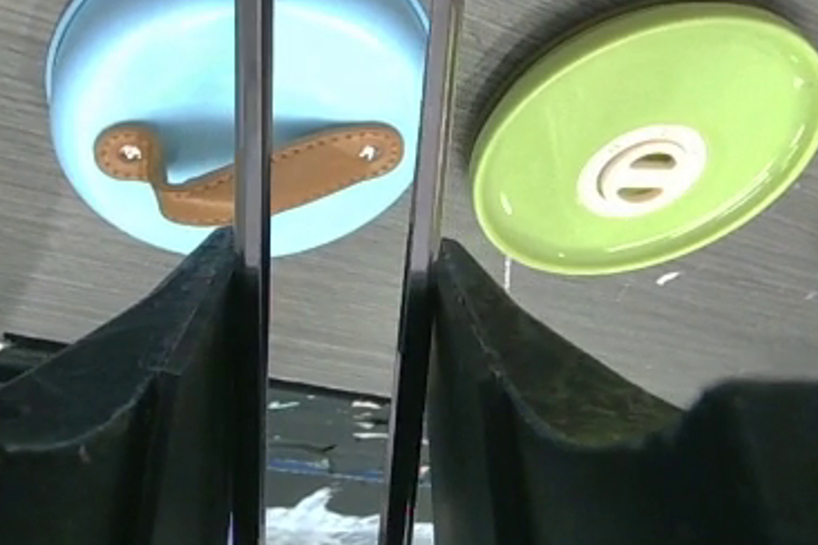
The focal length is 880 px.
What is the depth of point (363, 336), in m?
0.355
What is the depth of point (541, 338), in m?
0.097
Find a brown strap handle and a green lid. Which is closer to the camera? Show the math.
Brown strap handle: at (325, 161), depth ≈ 23.7 cm
Green lid: at (667, 121), depth ≈ 27.2 cm
Compare the depths: 23.7 < 27.2
Closer to the camera: brown strap handle
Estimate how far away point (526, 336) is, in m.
0.097
